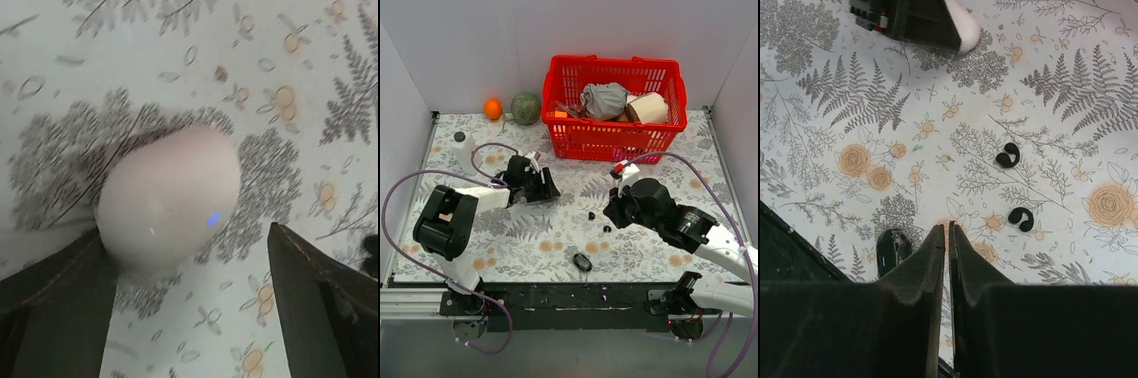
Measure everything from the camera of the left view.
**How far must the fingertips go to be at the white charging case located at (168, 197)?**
28 mm

